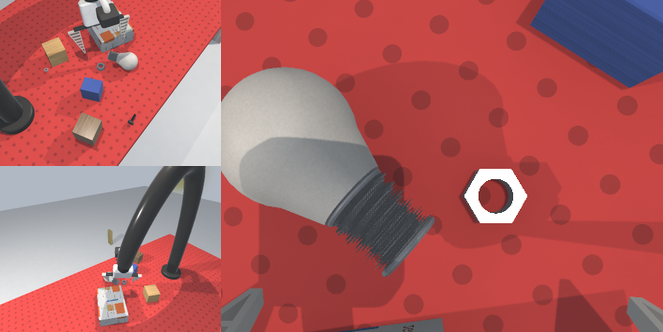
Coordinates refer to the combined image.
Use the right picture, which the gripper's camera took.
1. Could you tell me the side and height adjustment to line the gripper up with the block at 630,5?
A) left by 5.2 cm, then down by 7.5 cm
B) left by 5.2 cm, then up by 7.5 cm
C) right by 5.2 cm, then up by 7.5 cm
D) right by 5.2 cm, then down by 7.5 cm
C
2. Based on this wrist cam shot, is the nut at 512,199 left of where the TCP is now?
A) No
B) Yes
A
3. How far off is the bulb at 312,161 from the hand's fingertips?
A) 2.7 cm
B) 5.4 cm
B
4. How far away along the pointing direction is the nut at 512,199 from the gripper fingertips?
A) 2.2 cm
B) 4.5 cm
B
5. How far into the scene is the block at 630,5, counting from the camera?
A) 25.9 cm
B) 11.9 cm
B
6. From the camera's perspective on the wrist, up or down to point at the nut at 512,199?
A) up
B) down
A
